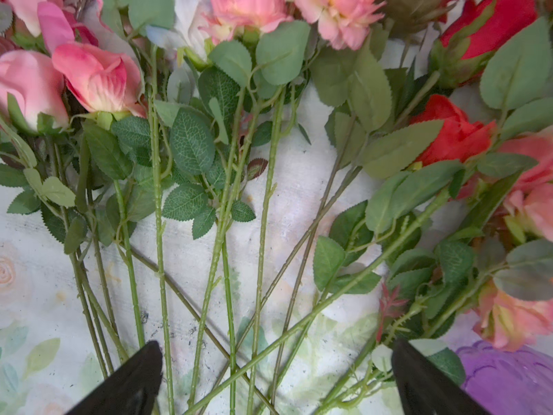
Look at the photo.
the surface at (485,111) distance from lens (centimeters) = 18.9
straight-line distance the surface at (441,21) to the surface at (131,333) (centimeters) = 39.3
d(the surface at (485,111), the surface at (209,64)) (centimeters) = 22.3
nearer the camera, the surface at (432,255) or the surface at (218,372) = surface at (432,255)
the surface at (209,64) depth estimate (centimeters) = 18.6
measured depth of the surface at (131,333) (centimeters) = 24.2
